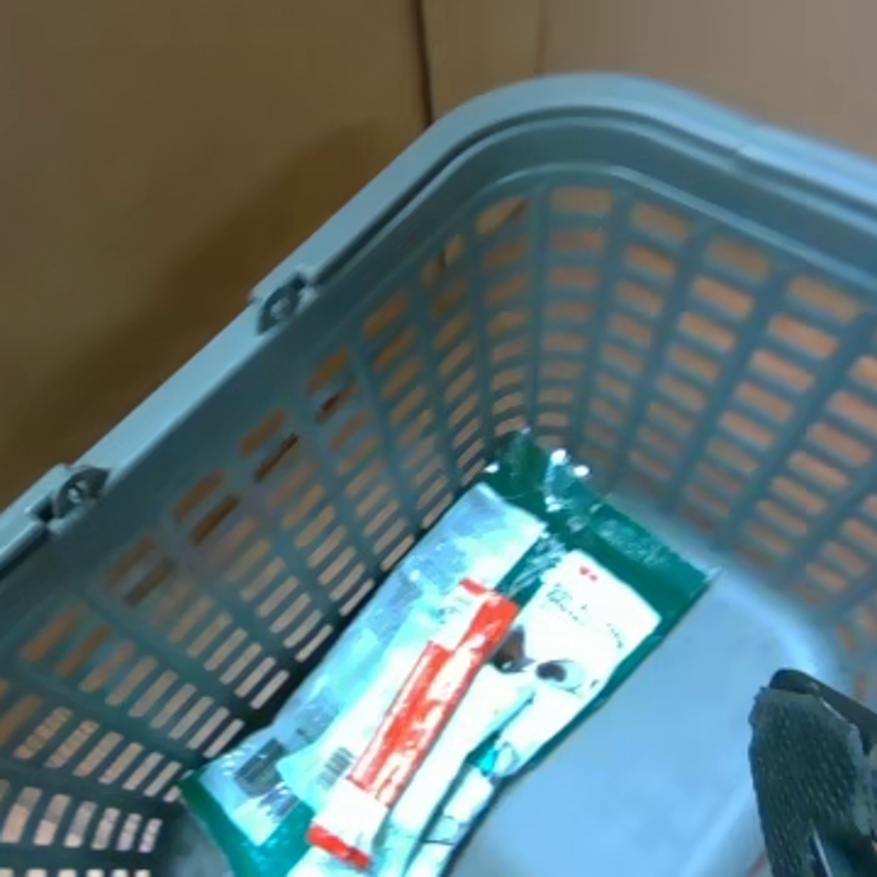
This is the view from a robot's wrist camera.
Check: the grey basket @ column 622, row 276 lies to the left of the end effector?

No

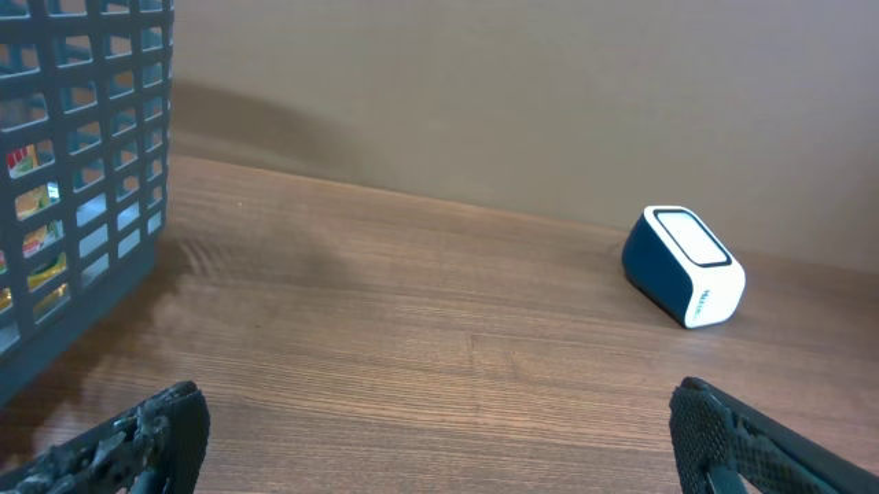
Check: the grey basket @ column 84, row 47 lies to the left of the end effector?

Yes

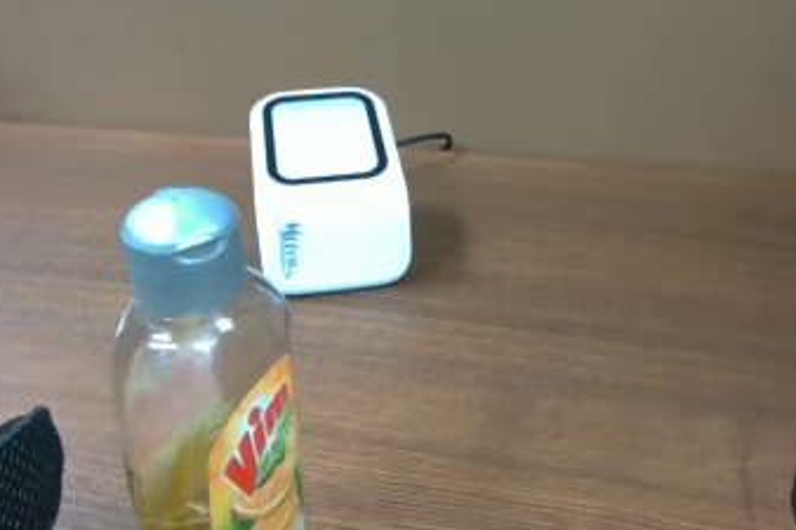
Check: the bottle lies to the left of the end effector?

Yes

